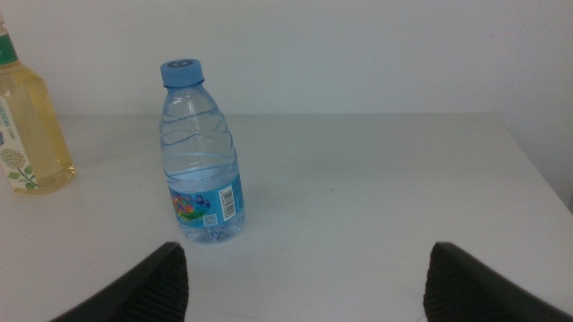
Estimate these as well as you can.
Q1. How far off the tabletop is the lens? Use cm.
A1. ~25.5 centimetres.

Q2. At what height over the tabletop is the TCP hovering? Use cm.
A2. ~16.9 centimetres.

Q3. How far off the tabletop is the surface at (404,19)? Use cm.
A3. ~14.0 centimetres.

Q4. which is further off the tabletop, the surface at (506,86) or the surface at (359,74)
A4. The surface at (359,74).

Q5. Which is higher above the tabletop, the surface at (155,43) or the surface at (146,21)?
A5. The surface at (146,21).

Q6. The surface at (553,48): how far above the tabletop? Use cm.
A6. ~9.6 centimetres.

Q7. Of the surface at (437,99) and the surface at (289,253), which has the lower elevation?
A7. The surface at (289,253).

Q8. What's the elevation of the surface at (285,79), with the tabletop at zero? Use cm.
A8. ~5.7 centimetres.

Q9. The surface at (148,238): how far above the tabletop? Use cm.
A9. ~0.0 centimetres.

